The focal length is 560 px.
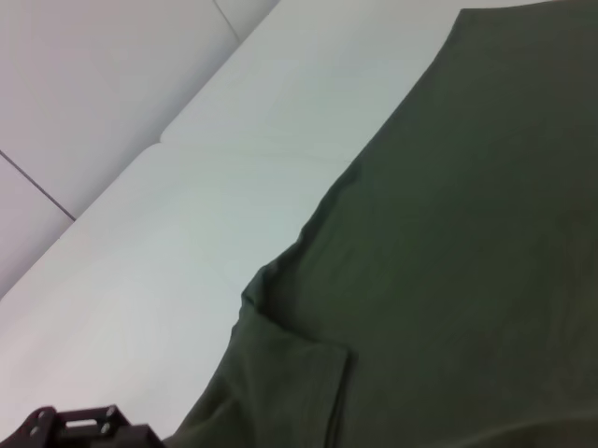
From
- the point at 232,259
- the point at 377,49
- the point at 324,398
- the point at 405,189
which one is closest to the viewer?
the point at 324,398

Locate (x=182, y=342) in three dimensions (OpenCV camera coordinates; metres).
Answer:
(-0.105, 0.100, 0.491)

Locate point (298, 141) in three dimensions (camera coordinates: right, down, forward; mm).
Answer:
(-6, -94, 622)

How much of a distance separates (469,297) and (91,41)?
2.096 ft

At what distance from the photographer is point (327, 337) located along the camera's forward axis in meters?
0.411

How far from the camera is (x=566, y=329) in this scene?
32.5cm

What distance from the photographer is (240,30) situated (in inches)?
36.80

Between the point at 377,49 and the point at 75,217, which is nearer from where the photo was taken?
the point at 377,49

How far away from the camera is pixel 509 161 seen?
43.8 centimetres

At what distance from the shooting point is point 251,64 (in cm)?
83.7

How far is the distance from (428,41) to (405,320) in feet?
1.190

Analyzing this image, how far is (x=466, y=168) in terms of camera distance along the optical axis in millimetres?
456

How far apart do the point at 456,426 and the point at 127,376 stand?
298 millimetres

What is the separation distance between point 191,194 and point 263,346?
292 mm

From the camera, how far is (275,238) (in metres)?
0.525

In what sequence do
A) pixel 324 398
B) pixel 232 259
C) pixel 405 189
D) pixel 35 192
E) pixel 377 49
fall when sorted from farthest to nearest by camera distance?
pixel 35 192
pixel 377 49
pixel 232 259
pixel 405 189
pixel 324 398

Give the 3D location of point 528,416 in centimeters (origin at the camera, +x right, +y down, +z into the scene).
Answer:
(11.9, 10.1, 30.3)

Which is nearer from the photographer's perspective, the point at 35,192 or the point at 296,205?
the point at 296,205

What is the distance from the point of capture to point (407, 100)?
566 millimetres

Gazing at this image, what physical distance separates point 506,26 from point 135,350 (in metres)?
0.472

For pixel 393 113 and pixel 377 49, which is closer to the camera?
pixel 393 113

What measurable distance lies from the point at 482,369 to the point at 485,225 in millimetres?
114

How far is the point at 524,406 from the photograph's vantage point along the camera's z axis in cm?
30.7
